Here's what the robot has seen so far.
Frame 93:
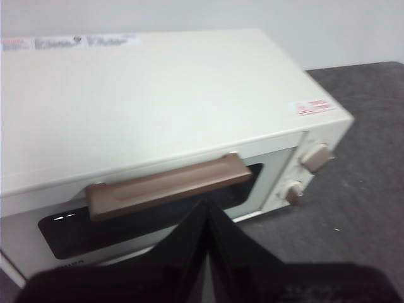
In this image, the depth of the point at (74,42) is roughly 323mm.
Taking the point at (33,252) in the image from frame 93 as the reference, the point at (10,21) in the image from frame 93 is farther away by 179mm.
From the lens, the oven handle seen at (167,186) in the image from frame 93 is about 227mm away.
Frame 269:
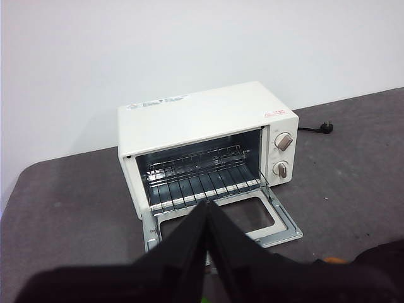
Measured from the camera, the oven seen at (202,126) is 571mm away.
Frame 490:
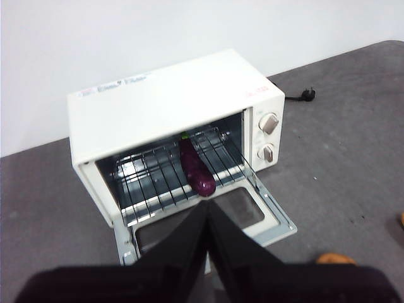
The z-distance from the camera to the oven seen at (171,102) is 503mm.
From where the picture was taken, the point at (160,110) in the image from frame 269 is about 646mm away.
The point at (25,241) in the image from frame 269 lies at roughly 637mm from the camera.
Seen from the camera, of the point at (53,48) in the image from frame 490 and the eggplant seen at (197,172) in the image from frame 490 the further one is the point at (53,48) in the image from frame 490.
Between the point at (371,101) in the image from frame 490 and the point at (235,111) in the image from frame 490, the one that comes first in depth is the point at (235,111) in the image from frame 490.
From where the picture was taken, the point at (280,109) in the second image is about 601mm away.
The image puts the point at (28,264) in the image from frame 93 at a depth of 273mm.
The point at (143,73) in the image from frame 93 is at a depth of 301mm.
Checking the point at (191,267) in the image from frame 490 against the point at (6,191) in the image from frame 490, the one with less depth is the point at (191,267) in the image from frame 490.
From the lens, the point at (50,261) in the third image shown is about 534mm away.
